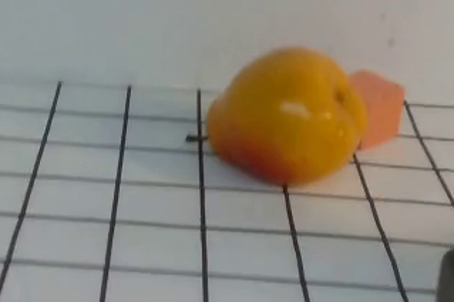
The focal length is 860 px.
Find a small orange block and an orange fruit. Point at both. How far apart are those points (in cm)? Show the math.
Small orange block: pixel (376, 106), depth: about 53.7 cm
Orange fruit: pixel (285, 116), depth: about 47.1 cm
Offset across the image: about 6.5 cm
Depth offset = 53.7 - 47.1 = 6.6 cm
Straight-line distance = sqrt(offset across the image^2 + depth offset^2) = sqrt(6.5^2 + 6.6^2) = 9.3 cm
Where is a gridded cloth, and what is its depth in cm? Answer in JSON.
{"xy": [74, 281], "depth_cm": 41.2}
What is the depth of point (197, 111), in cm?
57.8
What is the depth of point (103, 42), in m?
0.59
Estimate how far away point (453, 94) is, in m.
0.61
